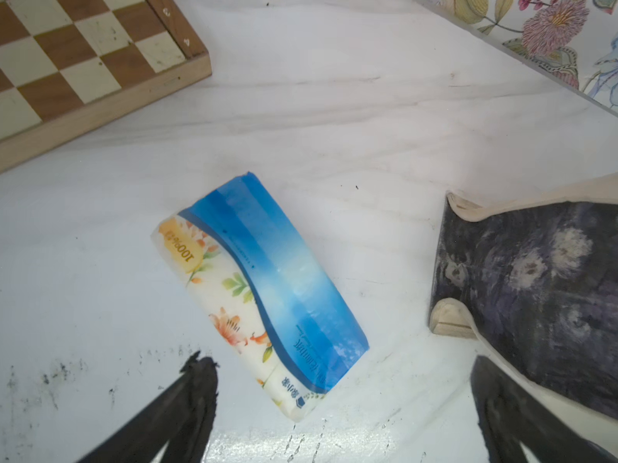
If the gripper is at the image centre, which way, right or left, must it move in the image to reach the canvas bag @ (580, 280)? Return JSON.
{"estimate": "right"}
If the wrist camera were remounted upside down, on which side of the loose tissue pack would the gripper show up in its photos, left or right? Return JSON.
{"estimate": "left"}
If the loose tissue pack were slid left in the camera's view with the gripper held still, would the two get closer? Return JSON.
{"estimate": "no"}
